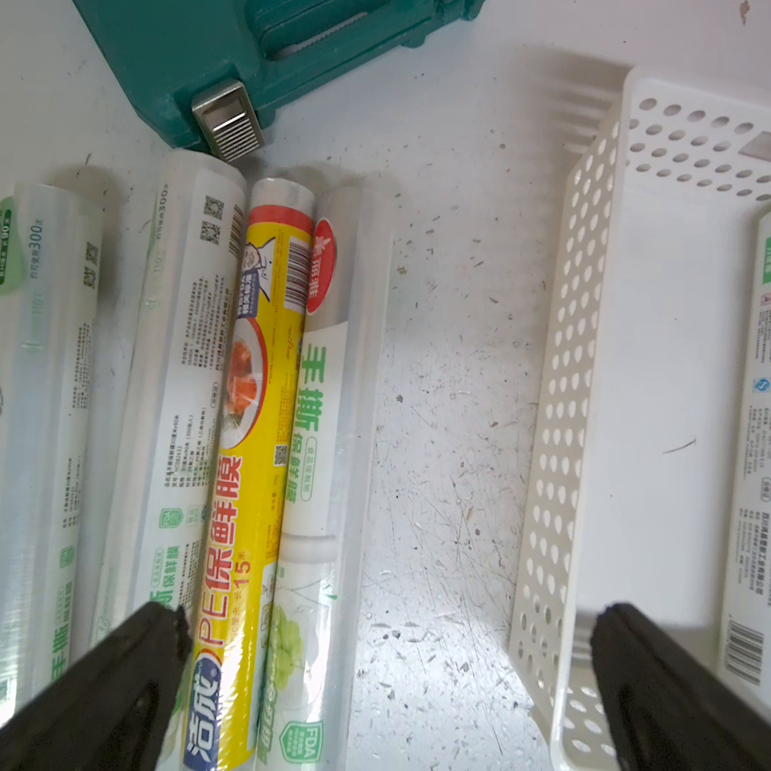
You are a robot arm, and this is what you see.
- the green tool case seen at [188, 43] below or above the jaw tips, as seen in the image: above
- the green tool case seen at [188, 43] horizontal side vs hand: left
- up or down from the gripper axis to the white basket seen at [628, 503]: down
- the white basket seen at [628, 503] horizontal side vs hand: right
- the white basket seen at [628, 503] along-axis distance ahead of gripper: 16.2 centimeters
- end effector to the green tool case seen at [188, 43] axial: 22.7 centimeters
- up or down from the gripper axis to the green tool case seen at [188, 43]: up
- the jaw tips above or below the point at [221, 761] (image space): above
